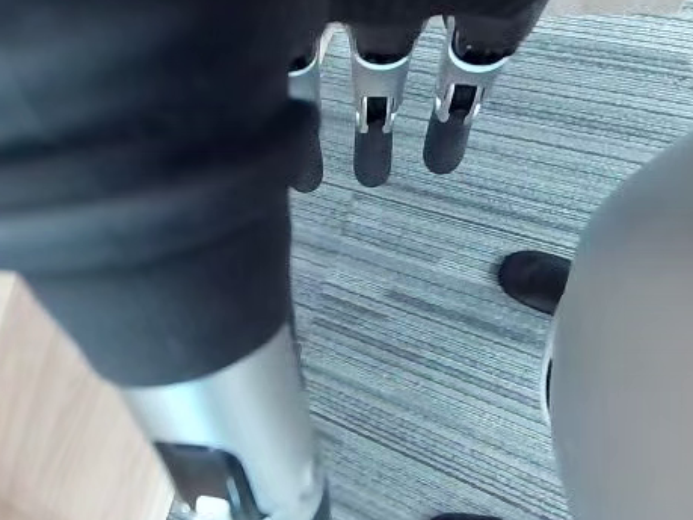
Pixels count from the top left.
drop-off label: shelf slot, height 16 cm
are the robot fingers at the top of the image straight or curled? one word straight
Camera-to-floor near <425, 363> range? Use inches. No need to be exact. The camera is separated from the floor near <425, 363> by 23 in.
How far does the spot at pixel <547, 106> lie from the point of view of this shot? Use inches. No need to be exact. From the viewpoint of this photo, the spot at pixel <547, 106> is 24 in away.
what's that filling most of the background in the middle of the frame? grey striped carpet
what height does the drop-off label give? The label gives a height of 16 cm.
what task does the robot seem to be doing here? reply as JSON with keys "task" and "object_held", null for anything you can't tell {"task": null, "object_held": null}
